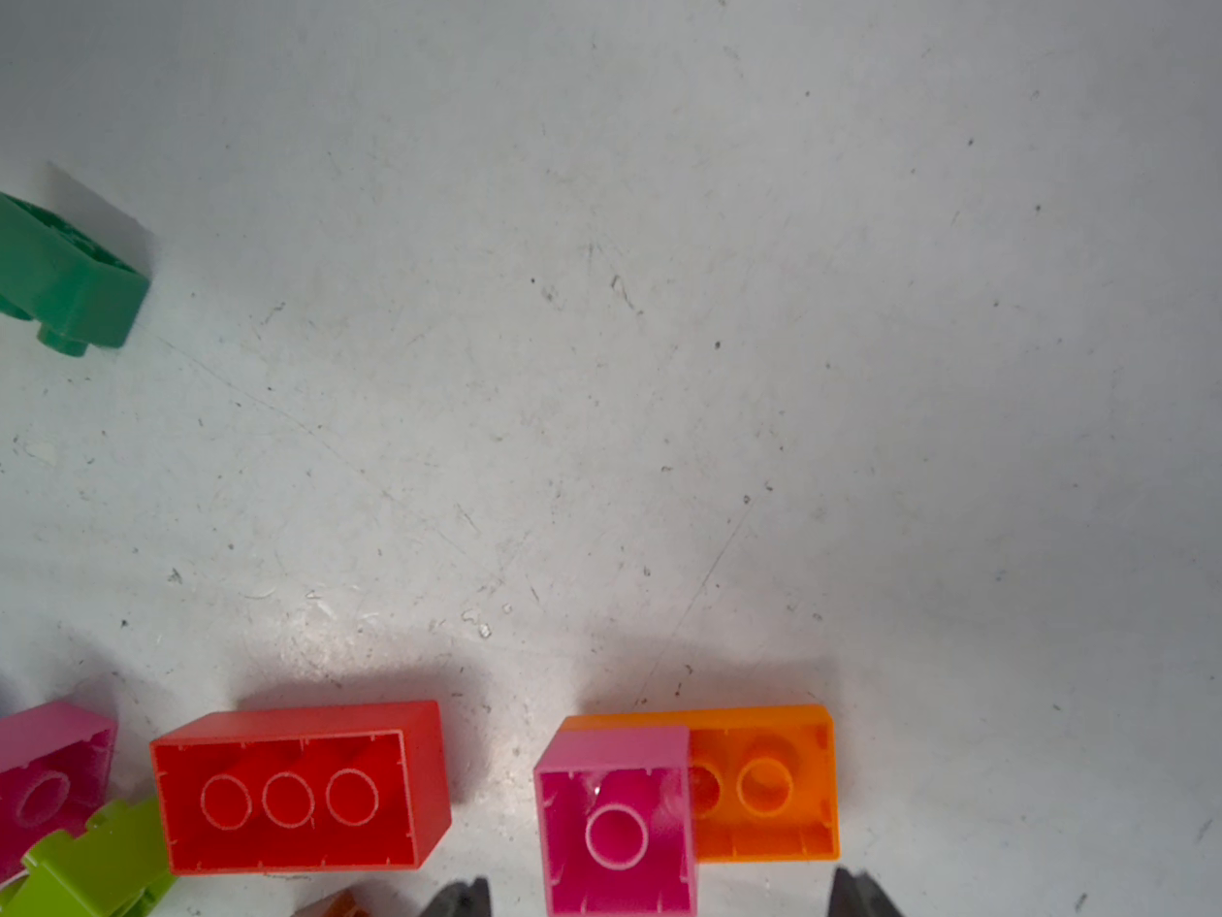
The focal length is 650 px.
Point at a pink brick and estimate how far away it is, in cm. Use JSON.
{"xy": [611, 775], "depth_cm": 14.0}
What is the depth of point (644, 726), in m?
0.152
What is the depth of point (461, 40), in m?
0.154
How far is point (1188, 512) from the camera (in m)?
0.149
